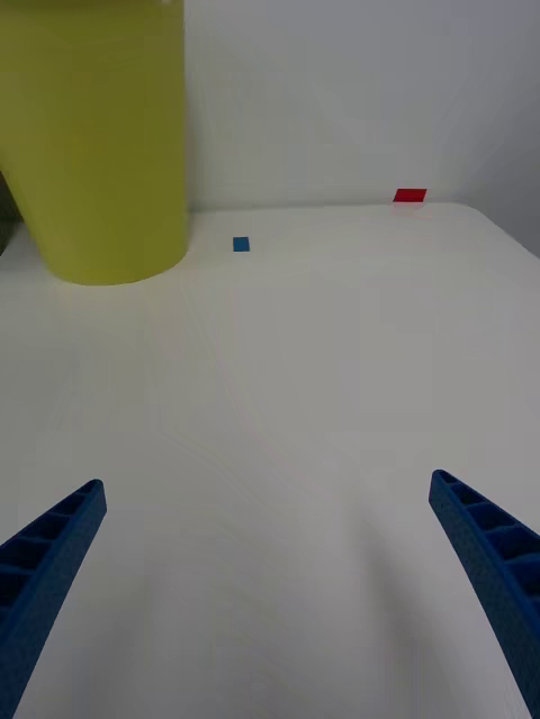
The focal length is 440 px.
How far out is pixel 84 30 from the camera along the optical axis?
0.305 metres

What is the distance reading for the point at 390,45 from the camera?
0.483 m

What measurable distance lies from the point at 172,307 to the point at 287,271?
0.427 feet

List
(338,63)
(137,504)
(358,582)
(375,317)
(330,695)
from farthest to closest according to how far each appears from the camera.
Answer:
(338,63) → (375,317) → (137,504) → (358,582) → (330,695)

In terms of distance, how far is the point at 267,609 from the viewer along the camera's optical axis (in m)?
0.213

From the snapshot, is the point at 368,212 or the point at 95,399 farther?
the point at 368,212

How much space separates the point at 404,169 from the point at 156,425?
0.486 metres

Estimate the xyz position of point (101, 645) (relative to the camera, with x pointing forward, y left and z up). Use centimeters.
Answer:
(20.4, 7.6, -13.2)

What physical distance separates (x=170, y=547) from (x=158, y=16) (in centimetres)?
36.5

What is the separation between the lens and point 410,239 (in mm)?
525

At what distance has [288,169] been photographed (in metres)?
0.578

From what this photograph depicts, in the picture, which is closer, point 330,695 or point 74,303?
point 330,695

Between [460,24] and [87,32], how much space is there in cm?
40.1

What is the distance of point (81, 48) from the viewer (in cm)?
31.3

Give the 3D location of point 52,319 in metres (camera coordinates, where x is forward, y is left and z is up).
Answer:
(0.407, 0.197, 0.040)

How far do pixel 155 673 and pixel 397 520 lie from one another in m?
0.142

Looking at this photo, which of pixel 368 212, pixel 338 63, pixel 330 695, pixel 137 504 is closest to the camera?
pixel 330 695

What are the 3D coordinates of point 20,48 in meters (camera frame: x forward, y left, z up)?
(0.308, 0.172, 0.222)

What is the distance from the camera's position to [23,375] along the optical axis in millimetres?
348

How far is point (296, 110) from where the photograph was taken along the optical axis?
52.7 cm

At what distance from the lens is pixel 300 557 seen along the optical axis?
0.759ft

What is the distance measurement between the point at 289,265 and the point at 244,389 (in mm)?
196

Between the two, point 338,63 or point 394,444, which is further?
point 338,63
